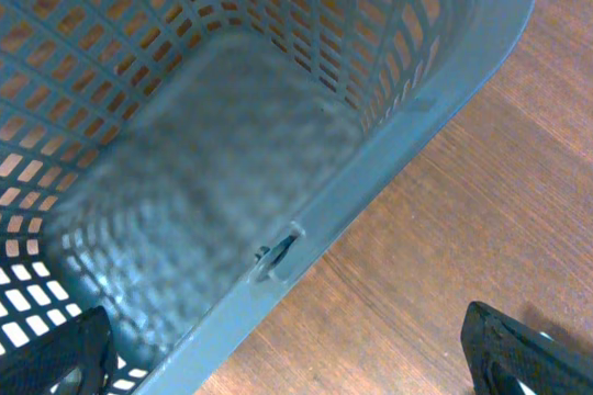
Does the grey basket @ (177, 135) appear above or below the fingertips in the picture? above
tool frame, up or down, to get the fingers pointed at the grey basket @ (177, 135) down
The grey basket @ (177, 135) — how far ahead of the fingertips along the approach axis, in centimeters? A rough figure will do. 33
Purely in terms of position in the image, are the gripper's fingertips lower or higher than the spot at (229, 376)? higher
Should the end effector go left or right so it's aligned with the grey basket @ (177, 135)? left
